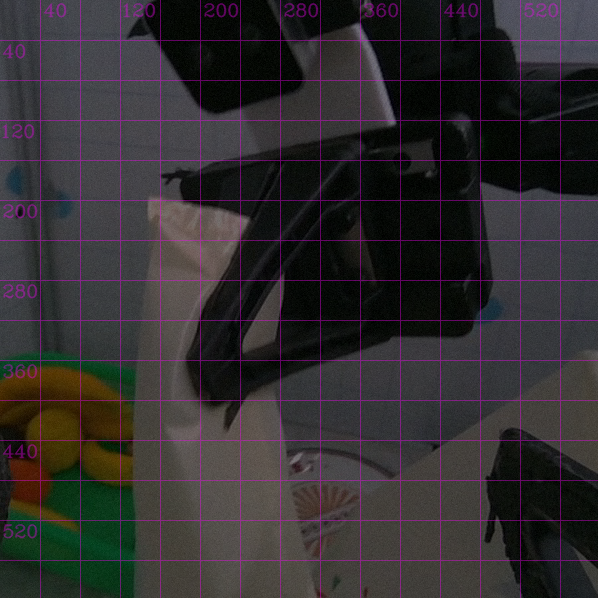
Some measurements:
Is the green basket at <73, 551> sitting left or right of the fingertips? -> left
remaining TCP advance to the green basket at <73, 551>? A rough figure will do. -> Estimated 8 in.
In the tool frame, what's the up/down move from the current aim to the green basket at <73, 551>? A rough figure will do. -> That's 13 in down, gripper frame.
